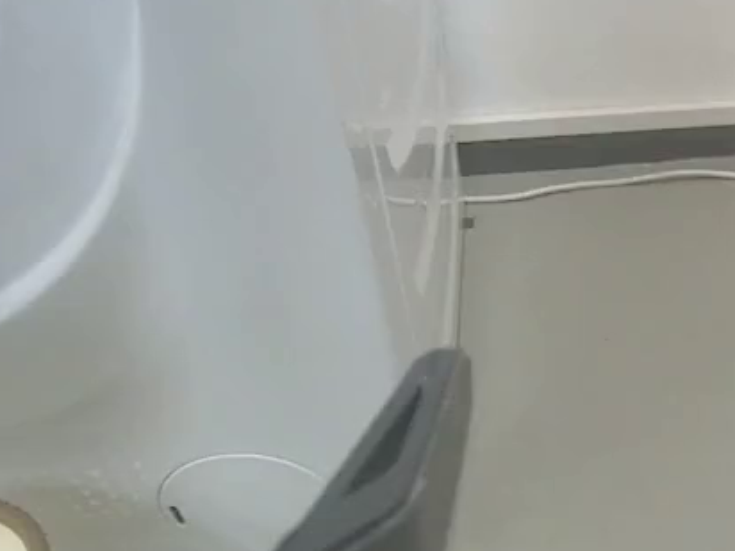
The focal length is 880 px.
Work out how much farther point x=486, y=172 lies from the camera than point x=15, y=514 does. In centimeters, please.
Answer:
~47.5 centimeters
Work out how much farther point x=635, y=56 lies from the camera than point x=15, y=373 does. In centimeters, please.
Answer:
~38.4 centimeters
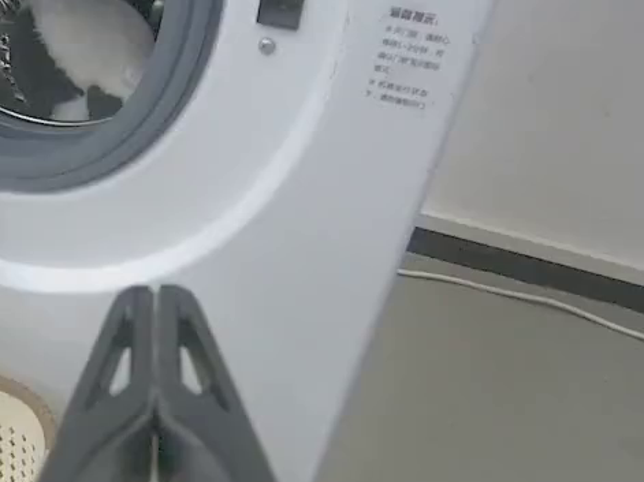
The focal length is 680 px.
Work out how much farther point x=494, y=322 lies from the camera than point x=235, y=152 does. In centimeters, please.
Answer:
~55.2 centimeters
